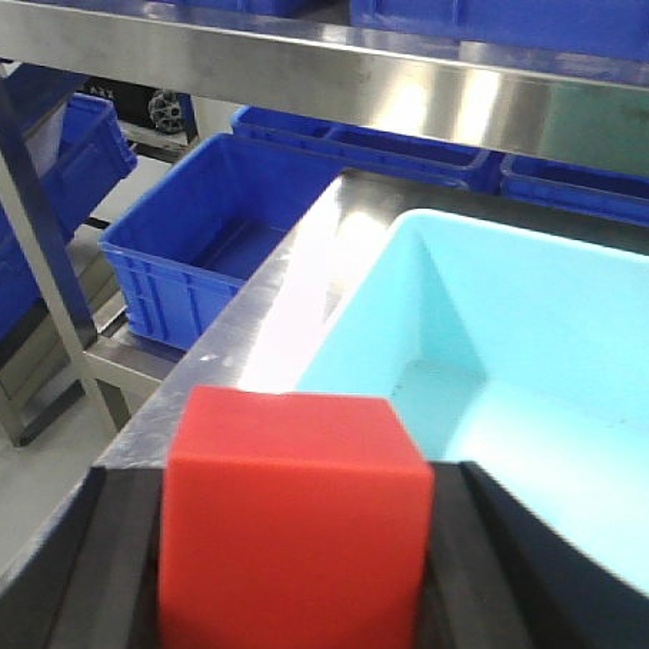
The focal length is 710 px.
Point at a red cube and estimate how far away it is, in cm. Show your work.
Pixel: (290, 538)
Opposite edges: (161, 534), (426, 549)
Span in the image = sqrt((426 - 161)^2 + (549 - 534)^2) = 265 px
Real span: about 3.4 cm
Depth = focal length * real span / span in the image = 710 * 3.4 / 265 = 9.1 cm
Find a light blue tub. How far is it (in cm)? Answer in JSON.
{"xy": [565, 358], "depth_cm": 36.3}
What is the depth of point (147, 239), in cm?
100.0
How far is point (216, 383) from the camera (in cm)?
41.1
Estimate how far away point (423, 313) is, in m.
0.394
